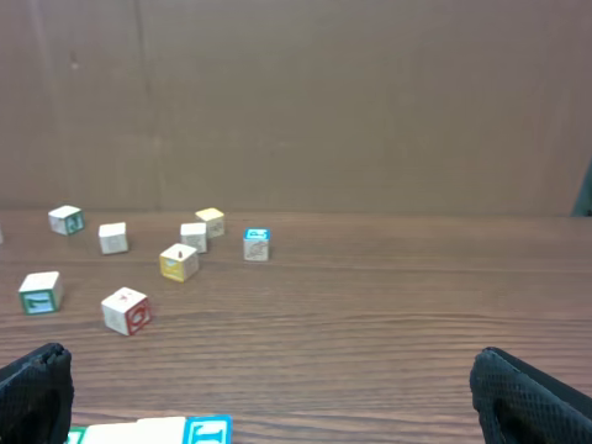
Please give distance of the surface at column 131, row 109 from the surface at column 143, row 96. In inches, please. Number only.

1.1

Along the optical axis, what's the offset from the surface at column 352, row 357 to the surface at column 312, row 169? In inches, please. Number only.

10.4

How far is the surface at column 143, row 96 from where the picture was taken? In inches, please. Number only.

22.3

When you look at this picture and think about how far things are from the camera, which would you say is nearer, the surface at column 537, row 45 or the surface at column 376, row 411?

surface at column 376, row 411

Checking: how far is the surface at column 131, row 109 from my camera right now? In inches, please. Number only.

22.5

